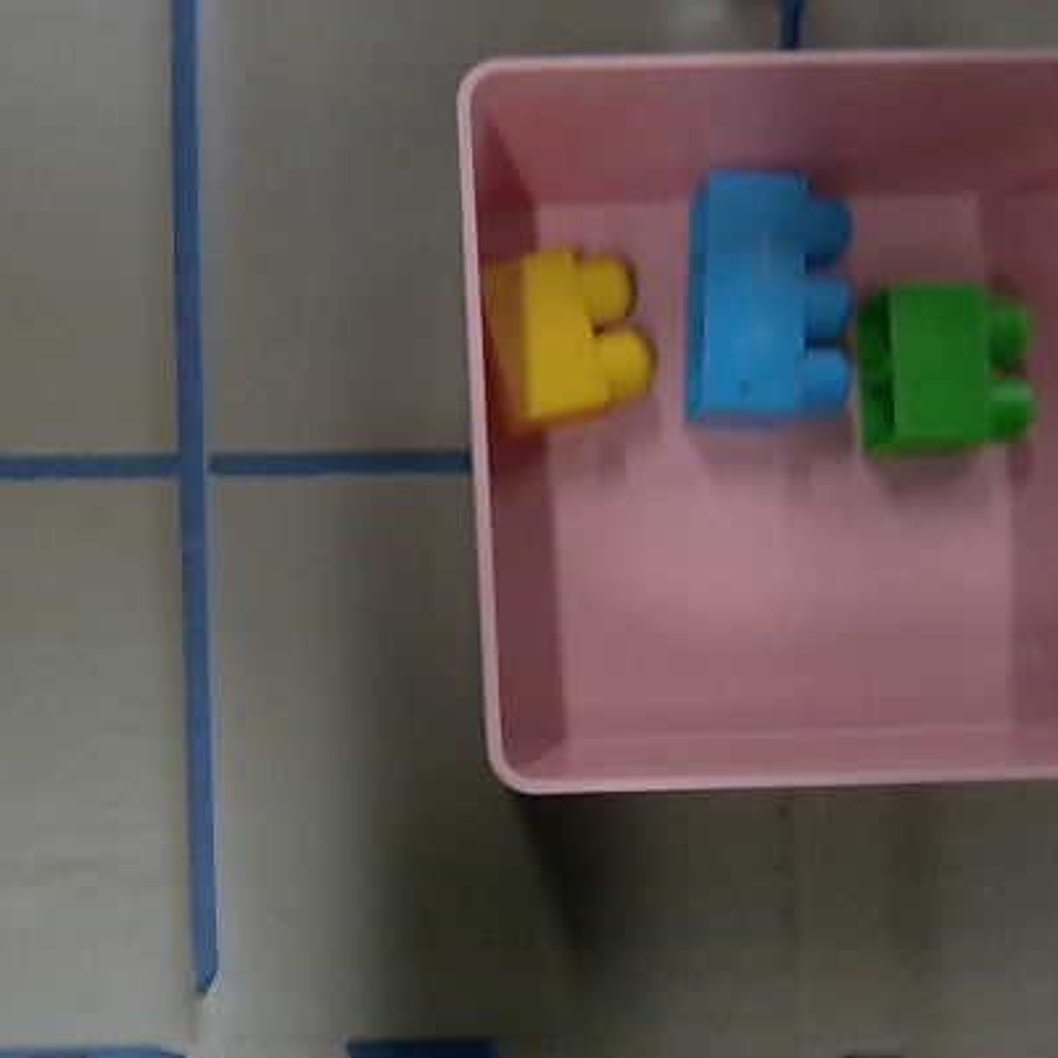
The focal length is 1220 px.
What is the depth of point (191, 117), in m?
0.495
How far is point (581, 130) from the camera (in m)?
0.436
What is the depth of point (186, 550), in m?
0.491
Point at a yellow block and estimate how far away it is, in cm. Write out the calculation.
Position in the image: (568, 368)
Edges: (545, 251), (586, 414)
Size in the image = √((586 - 545)² + (414 - 251)²) = 168 px
Real size ≈ 6.4 cm
Distance = focal length × real size / size in the image = 1220 × 6.4 / 168 = 46.5 cm
